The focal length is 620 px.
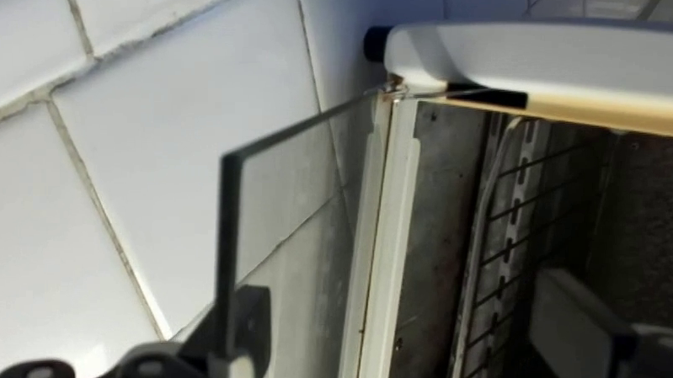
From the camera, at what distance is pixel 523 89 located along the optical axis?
24.1 cm

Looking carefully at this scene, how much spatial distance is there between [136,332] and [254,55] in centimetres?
11.0

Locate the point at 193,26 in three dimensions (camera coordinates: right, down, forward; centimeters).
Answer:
(-4.8, -5.4, 20.6)

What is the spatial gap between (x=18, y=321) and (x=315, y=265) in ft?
0.476

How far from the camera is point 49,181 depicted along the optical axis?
17.3cm

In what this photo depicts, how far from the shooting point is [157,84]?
198 mm

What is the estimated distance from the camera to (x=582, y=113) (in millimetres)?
236

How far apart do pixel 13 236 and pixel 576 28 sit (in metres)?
0.194

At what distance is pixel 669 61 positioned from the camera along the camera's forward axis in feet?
0.696

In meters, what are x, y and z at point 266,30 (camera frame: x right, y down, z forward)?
(-0.027, -0.059, 0.234)

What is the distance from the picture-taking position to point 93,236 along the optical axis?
18.8 cm

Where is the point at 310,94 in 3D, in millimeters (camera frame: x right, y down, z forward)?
(-11, -40, 263)

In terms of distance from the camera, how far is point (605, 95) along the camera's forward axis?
22.6cm

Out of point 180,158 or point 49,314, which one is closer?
point 49,314

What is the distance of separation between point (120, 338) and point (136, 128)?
73mm

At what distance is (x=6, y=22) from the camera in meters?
0.154

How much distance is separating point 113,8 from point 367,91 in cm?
14.3

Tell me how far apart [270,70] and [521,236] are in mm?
197

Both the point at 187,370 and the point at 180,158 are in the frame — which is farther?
the point at 180,158

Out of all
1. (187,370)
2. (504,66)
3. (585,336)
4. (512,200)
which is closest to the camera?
(187,370)

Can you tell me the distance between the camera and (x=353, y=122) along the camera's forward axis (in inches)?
11.48

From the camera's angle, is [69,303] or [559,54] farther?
[559,54]

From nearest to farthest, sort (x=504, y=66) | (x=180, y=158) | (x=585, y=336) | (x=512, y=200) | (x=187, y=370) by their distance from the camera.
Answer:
(x=187, y=370)
(x=585, y=336)
(x=180, y=158)
(x=504, y=66)
(x=512, y=200)
